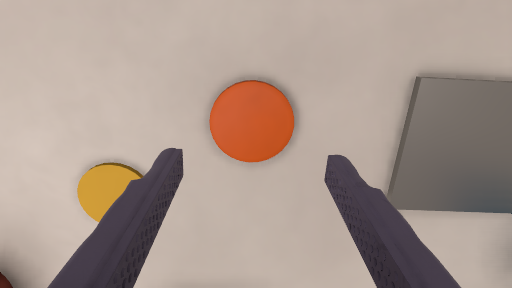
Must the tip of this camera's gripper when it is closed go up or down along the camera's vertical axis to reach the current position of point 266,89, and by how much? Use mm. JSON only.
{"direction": "up", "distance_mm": 55}

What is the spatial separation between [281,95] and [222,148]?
66mm

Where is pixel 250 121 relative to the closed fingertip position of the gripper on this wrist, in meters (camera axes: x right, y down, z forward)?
(-0.004, -0.030, 0.072)

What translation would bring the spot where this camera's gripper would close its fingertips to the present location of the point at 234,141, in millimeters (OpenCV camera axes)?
(-17, -14, 78)

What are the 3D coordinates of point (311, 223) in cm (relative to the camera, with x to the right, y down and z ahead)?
(5.4, 7.7, 28.7)

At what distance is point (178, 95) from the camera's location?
239mm

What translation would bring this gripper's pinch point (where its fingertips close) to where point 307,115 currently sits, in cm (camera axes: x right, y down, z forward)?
(4.4, -3.6, 7.9)

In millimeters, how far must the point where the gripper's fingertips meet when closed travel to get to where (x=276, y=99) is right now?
83

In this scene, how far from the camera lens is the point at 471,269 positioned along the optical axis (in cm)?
31.2

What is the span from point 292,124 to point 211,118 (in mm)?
66

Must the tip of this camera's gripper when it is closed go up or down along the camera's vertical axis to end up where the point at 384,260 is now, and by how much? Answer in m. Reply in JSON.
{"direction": "down", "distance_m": 0.026}

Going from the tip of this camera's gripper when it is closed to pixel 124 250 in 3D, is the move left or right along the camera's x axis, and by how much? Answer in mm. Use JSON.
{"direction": "left", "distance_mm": 39}

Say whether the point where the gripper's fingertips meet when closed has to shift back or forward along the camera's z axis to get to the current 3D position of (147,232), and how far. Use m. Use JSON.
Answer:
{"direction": "back", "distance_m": 0.062}

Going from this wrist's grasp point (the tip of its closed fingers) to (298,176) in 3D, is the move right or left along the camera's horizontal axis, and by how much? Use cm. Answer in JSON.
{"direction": "right", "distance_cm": 3.9}

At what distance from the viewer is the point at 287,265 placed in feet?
1.002

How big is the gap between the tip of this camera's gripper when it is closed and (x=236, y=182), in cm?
10.5

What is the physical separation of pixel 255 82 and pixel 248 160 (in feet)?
0.218

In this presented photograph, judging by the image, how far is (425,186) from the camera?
265 millimetres

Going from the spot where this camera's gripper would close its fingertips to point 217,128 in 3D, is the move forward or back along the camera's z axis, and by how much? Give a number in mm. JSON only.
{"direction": "forward", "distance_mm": 73}

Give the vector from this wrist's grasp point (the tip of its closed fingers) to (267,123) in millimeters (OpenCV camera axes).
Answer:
(10, -29, 73)
